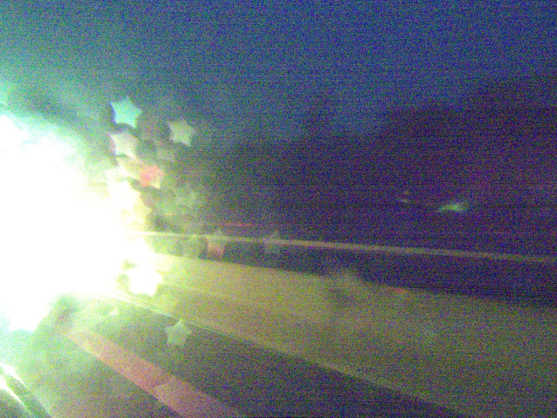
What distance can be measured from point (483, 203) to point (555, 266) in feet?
87.9

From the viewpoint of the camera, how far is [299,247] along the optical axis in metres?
5.98

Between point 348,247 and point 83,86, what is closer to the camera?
point 83,86

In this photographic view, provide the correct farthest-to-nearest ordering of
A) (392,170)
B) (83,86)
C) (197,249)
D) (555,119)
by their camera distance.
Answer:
(392,170)
(555,119)
(197,249)
(83,86)

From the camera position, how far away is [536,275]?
3754 mm

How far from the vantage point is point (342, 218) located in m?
31.1

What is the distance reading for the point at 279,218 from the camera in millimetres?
37764

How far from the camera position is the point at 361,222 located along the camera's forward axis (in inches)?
1106

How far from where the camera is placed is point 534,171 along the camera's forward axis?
1058 inches

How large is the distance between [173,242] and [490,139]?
101 ft

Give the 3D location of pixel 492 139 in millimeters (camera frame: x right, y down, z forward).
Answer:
(18703, -5842, 29854)

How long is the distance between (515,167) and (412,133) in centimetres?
915

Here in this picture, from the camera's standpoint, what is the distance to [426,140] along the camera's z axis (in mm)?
30380

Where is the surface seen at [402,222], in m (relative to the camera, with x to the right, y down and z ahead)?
(9.48, 0.98, 26.19)

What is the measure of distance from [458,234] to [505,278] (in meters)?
20.6

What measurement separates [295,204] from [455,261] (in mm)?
39209

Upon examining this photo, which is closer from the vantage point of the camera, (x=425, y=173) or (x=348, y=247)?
(x=348, y=247)

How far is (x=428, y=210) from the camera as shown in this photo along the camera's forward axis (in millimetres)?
31988

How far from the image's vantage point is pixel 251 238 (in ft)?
22.2

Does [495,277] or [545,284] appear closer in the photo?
[545,284]

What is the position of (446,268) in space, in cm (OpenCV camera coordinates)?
(213, 74, 438)

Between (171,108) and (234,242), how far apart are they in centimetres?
548

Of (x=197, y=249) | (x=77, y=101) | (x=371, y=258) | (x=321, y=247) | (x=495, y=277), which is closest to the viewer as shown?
(x=77, y=101)
